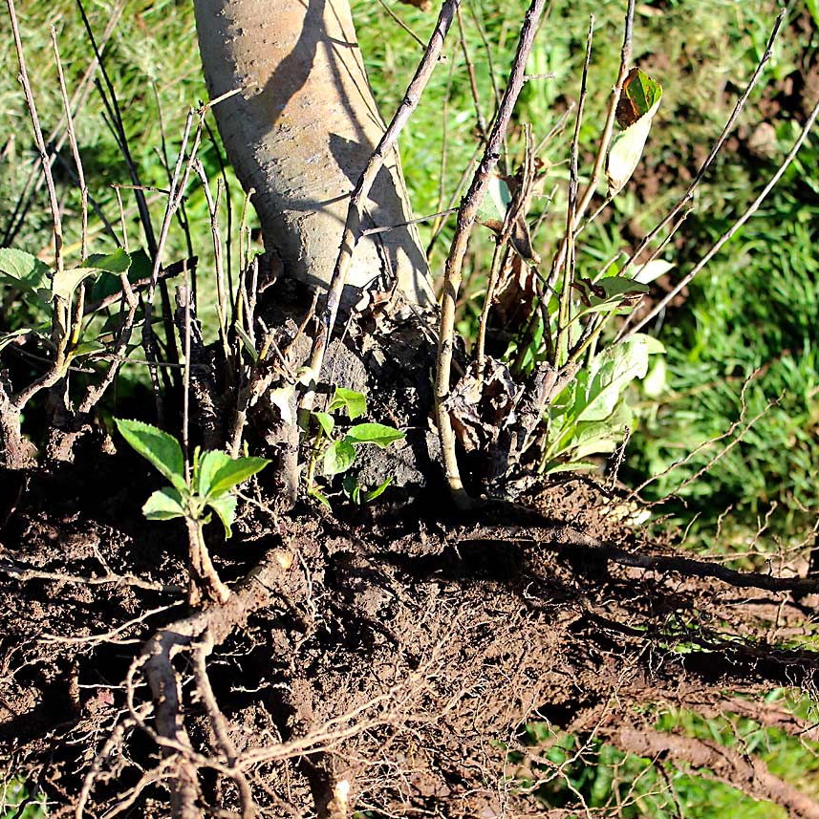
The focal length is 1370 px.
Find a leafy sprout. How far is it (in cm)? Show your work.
Position in the image: (190, 480)
Edges: (116, 426), (237, 504)
Size in pixels = sqrt((237 - 116)^2 + (504 - 426)^2) = 144 px
Actual size: about 8.0 cm
Depth = focal length * actual size / size in pixels = 1370 * 8.0 / 144 = 76.1 cm
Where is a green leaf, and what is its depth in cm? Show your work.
Position in the image: (632, 127)
Edges: (614, 194), (645, 73)
Size in pixels = sqrt((645 - 614)^2 + (194 - 73)^2) = 125 px
Actual size: about 7.5 cm
Depth = focal length * actual size / size in pixels = 1370 * 7.5 / 125 = 82.2 cm
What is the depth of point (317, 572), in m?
0.842
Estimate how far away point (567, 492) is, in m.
0.894
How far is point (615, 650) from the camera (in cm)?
90.3
